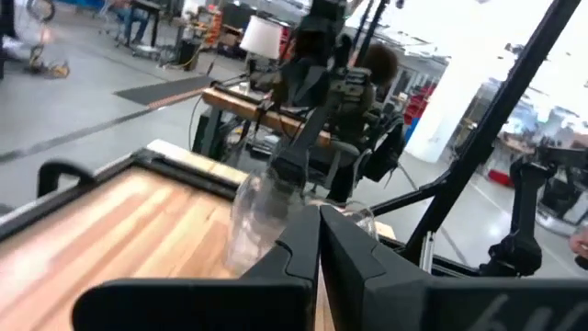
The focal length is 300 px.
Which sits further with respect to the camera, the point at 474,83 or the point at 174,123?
the point at 474,83

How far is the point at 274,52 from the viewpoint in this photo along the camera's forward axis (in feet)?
6.53

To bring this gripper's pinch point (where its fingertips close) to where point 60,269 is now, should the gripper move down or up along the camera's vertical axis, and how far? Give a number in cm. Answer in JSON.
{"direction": "down", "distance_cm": 12.9}

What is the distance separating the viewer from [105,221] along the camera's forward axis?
1.777 ft

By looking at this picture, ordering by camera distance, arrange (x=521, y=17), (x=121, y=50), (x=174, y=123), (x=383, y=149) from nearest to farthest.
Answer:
(x=383, y=149), (x=174, y=123), (x=521, y=17), (x=121, y=50)

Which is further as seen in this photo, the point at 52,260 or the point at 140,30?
the point at 140,30

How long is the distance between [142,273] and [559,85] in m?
5.76

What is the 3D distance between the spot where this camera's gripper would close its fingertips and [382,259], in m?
0.05

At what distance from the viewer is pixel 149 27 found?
5.43 m

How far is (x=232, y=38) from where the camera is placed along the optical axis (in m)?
5.34

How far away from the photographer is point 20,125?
2344mm

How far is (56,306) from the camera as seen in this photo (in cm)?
38.2

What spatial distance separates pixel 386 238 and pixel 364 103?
1.596 ft

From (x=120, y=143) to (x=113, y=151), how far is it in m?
0.17

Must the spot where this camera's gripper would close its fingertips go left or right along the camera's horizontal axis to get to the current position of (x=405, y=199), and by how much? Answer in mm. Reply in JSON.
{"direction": "right", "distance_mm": 248}

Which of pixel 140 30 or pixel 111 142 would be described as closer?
pixel 111 142

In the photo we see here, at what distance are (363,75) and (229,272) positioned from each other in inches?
16.07

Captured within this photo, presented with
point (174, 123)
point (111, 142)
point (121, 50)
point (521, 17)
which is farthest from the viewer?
point (121, 50)

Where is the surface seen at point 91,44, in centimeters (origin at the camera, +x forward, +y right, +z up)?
(507.2, -352.7, 212.6)

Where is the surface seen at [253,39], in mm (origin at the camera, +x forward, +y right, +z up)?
(1968, -284, 849)

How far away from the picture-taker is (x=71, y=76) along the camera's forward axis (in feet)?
11.75

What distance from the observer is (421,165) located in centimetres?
531.5

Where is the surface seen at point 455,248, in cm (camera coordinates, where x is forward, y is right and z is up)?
(301.8, 162.9, -82.6)

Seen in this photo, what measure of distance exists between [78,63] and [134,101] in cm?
130.9

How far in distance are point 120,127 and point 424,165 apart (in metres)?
4.82

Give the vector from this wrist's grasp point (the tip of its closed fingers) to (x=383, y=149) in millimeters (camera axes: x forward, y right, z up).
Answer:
(2088, 638, 155)

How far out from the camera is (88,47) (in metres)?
4.90
